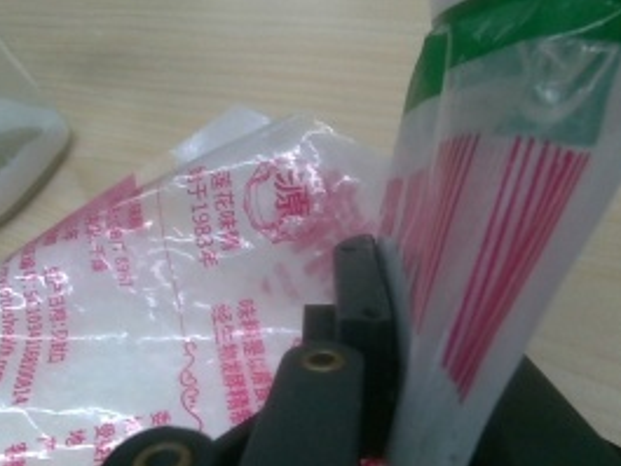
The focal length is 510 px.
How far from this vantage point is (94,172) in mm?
220

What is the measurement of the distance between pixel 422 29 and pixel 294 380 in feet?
0.685

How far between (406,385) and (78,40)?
1.014 ft

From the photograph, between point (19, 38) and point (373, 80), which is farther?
point (19, 38)

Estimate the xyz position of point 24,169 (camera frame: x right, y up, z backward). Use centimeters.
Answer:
(-11.7, 2.6, -21.3)

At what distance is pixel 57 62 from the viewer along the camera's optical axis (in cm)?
29.6

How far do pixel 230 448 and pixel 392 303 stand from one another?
3.5 cm

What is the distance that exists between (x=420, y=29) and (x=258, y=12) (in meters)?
0.094

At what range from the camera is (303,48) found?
0.245 metres

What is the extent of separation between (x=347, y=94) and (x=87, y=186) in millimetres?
115

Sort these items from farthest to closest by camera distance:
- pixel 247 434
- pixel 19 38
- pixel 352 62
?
pixel 19 38 > pixel 352 62 > pixel 247 434

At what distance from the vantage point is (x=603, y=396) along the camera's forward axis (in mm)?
120

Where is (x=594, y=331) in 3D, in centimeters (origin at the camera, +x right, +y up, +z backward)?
(7.4, -2.6, -13.0)

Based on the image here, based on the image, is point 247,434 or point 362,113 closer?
point 247,434

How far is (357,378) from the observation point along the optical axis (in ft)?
0.217

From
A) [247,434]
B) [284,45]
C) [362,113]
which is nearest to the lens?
[247,434]

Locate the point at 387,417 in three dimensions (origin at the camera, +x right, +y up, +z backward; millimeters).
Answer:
(12, -28, -76)

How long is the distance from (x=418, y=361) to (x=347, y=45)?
19.7cm

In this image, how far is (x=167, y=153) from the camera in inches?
8.54

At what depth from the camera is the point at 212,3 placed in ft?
0.975

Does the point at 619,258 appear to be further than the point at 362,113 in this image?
No

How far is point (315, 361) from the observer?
0.234 ft

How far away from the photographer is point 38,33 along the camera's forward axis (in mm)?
327
